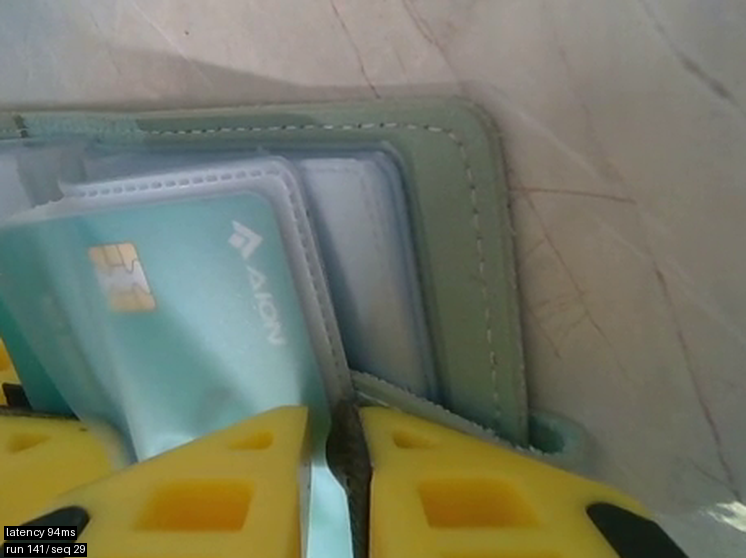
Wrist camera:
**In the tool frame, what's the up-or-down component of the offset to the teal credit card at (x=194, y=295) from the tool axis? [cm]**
up by 2.0 centimeters

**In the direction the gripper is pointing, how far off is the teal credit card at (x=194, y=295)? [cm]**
0.7 centimeters

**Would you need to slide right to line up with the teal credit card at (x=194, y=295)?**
no

